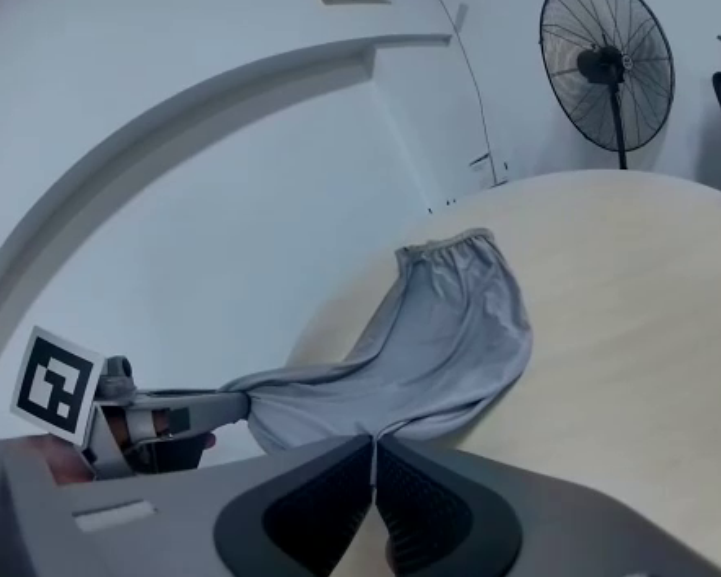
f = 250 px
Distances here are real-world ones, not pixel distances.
### Please compute the straight-line distance between pixel [315, 300] and pixel [196, 119].
approx. 0.834 metres

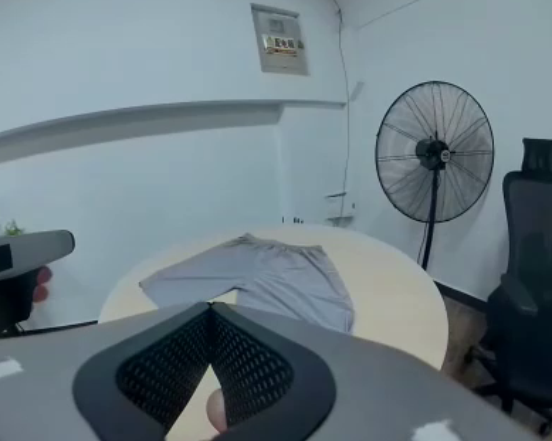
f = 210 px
### Please compute the straight-line distance between pixel [54, 281] and pixel [290, 54].
approx. 2.305 metres

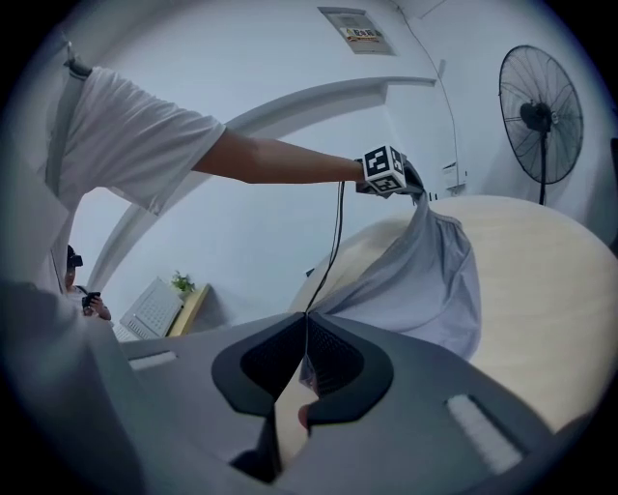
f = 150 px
### Please compute the straight-line distance between pixel [214, 215] and pixel [340, 258].
approx. 0.764 metres

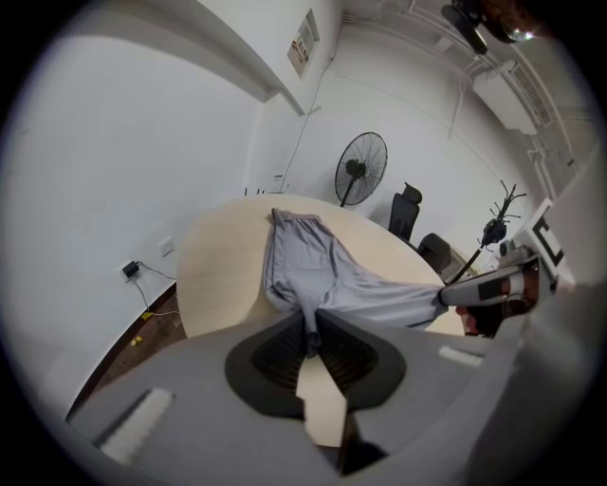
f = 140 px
### Please compute the straight-line distance between pixel [315, 195] and pixel [219, 284].
approx. 1.768 metres

